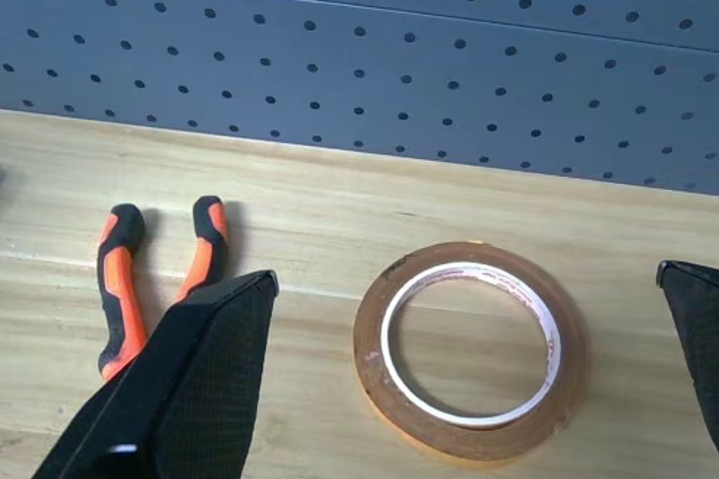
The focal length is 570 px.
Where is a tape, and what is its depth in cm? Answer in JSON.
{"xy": [468, 440], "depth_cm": 23.0}
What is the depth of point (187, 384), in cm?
6.7
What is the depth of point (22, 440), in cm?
21.8
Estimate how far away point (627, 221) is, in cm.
31.2
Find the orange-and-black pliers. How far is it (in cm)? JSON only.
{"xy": [124, 230], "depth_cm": 26.9}
